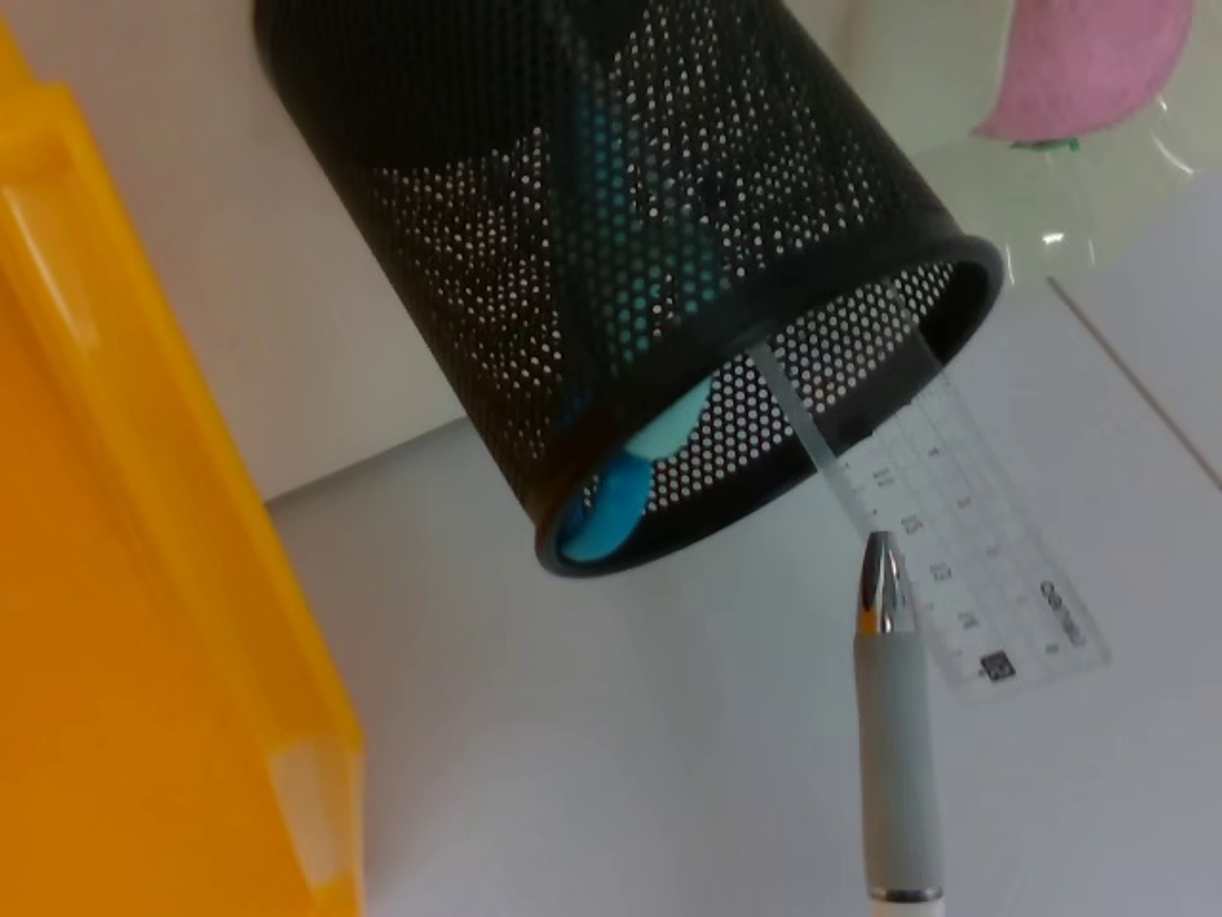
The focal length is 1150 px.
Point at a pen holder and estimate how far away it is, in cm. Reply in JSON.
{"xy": [604, 195], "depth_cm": 15.2}
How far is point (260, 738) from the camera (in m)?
0.137
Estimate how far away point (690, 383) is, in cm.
14.2
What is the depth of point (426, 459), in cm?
36.8
